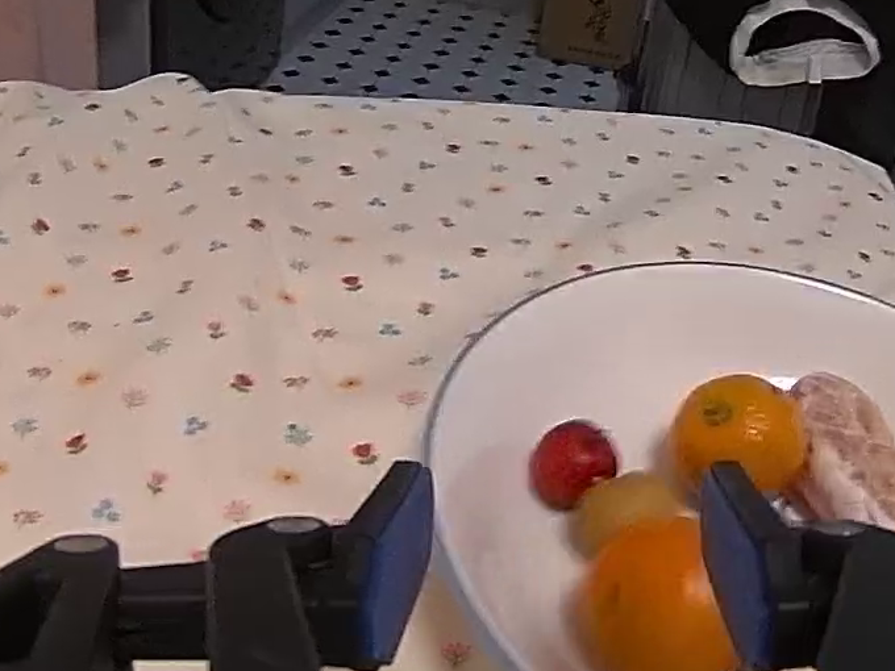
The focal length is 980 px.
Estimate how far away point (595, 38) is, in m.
2.453
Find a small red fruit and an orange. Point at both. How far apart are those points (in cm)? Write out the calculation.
Small red fruit: at (577, 455), depth ≈ 26.2 cm
Orange: at (737, 420), depth ≈ 26.5 cm
Difference in the image plane ≈ 4.5 cm
Depth difference = 26.5 - 26.2 = 0.3 cm
Total distance = √(difference in the image plane² + depth difference²) = √(4.5² + 0.3²) = 4.5 cm
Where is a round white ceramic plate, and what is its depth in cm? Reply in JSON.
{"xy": [613, 349], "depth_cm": 30.5}
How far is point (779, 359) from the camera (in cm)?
32.4
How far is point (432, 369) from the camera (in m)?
0.317
